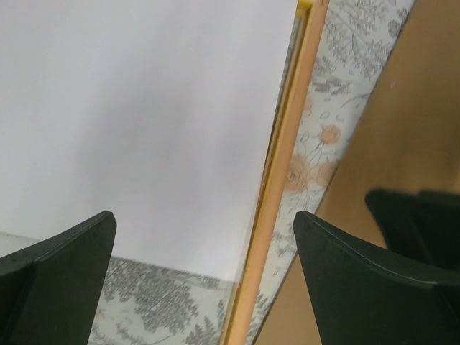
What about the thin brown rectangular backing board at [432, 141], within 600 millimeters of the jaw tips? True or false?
True
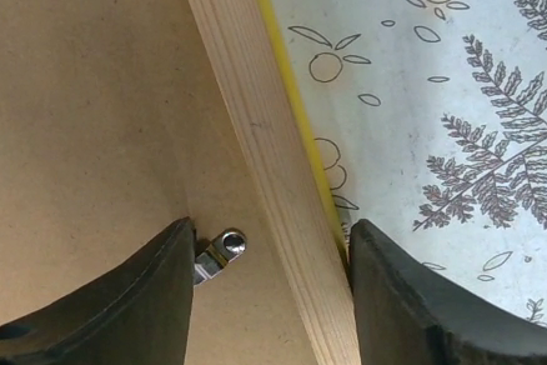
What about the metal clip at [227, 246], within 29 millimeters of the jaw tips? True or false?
True
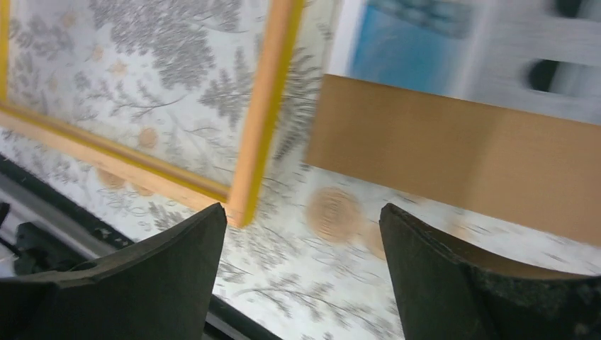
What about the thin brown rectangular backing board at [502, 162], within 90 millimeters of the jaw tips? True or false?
False
